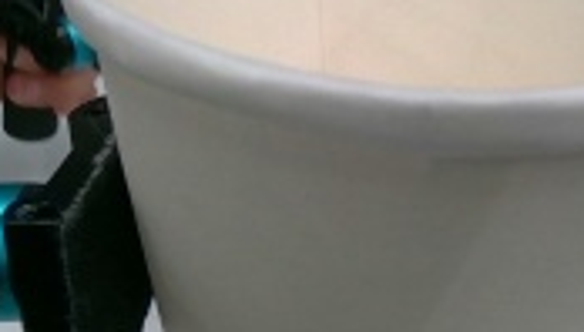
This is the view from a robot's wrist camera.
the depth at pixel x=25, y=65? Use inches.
I'd say 11.4 in.
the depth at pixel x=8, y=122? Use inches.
I'd say 12.3 in.
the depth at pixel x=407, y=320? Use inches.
I'd say 2.4 in.
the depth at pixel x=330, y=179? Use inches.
I'd say 2.1 in.
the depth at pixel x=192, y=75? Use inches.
I'd say 2.0 in.
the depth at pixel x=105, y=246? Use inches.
I'd say 3.1 in.
